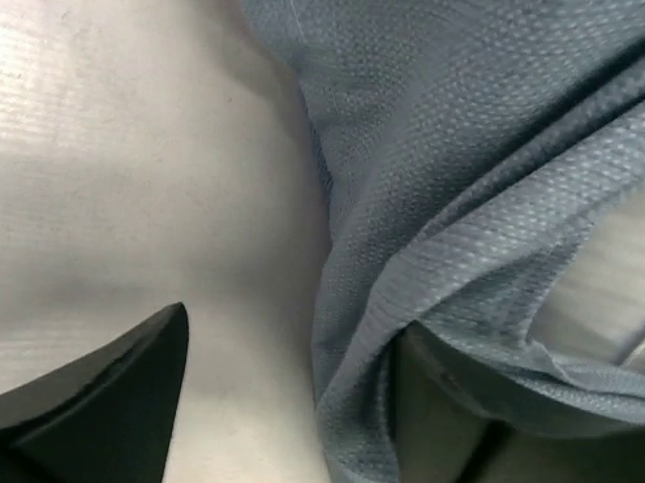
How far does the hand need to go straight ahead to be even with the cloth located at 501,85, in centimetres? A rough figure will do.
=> 3cm
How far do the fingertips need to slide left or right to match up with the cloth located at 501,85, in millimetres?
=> right 54mm
